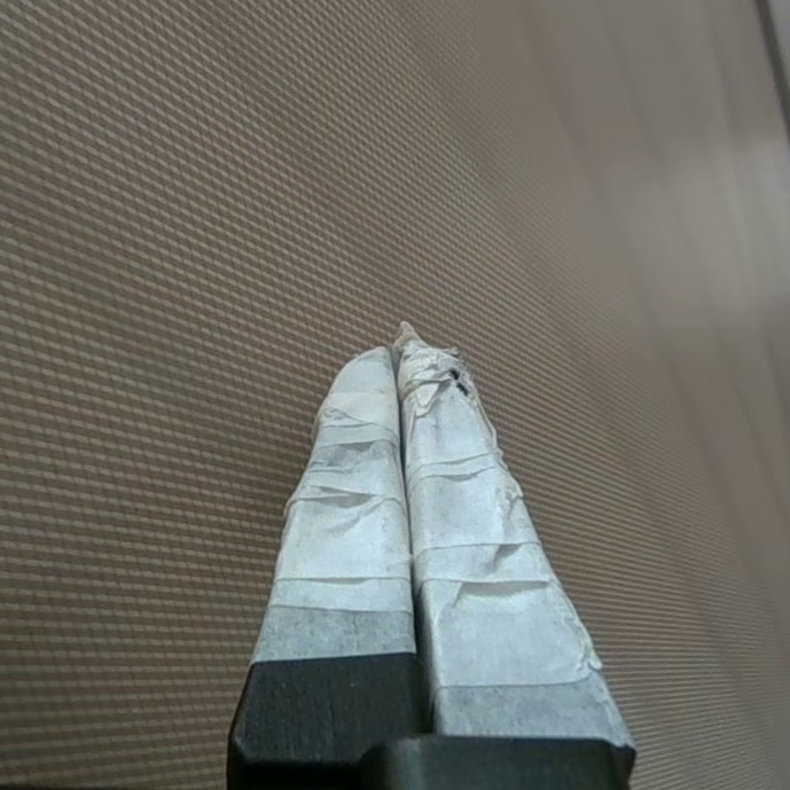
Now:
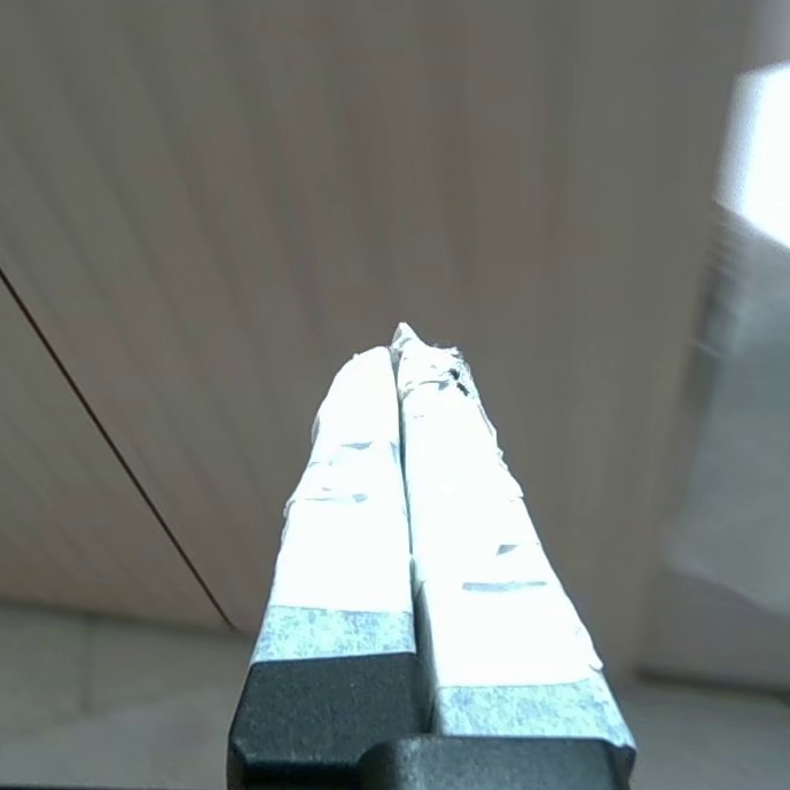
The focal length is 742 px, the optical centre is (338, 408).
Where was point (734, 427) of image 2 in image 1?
out of view
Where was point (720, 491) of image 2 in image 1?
out of view
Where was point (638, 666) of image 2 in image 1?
out of view
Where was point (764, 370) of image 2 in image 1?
out of view
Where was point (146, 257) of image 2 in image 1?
hidden
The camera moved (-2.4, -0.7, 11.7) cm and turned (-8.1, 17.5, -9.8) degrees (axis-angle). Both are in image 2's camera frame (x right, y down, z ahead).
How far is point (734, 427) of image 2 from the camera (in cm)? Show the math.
Match in image 1: out of view, so can't triangulate
Estimated depth ≈ 46.1 cm
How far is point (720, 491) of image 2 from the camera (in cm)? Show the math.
Match in image 1: out of view, so can't triangulate
Estimated depth ≈ 49.9 cm
